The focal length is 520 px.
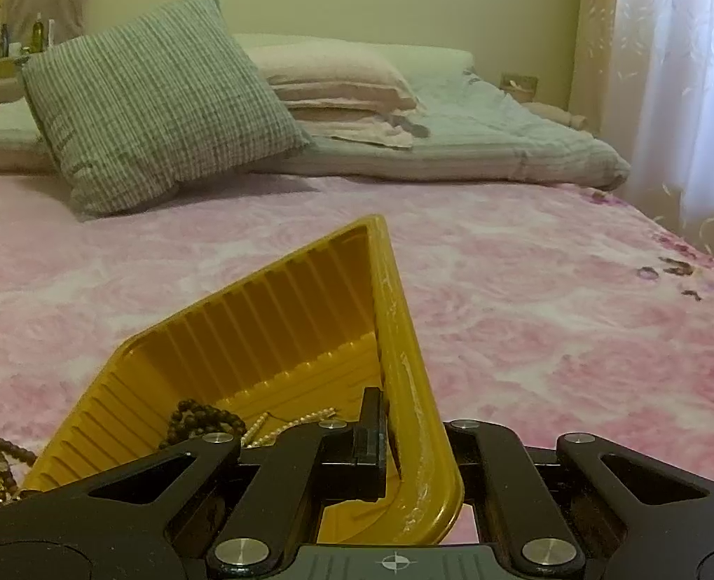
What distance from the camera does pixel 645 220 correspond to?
2.746 ft

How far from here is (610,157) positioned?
1000 millimetres

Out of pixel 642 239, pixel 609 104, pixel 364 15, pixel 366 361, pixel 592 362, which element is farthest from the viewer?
pixel 364 15

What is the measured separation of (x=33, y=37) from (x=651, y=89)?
2.403 metres

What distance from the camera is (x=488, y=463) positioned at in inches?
3.32

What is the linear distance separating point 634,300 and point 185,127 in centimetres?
65.2

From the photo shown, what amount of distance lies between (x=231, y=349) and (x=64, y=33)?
82.58 inches

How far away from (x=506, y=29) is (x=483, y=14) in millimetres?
126

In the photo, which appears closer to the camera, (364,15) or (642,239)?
(642,239)

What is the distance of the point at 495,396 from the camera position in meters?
0.382

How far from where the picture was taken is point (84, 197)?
2.236ft

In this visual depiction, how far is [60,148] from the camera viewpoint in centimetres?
71.2

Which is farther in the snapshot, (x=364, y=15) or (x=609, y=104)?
(x=364, y=15)

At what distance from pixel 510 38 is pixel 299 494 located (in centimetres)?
231.4

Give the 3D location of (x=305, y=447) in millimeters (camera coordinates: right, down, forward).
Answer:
(-10, 28, 91)

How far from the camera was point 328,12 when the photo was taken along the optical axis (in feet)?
6.147

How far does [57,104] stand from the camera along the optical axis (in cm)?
71.0

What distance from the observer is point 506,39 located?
199.3cm

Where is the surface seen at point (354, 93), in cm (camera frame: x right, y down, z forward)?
(-0.7, -36.8, 93.4)

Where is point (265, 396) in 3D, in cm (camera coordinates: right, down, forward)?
(-6.0, 6.9, 33.2)

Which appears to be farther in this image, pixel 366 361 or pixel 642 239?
pixel 642 239

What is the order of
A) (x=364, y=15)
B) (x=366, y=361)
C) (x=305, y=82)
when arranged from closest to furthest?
(x=366, y=361) → (x=305, y=82) → (x=364, y=15)

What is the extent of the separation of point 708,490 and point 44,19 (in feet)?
7.917
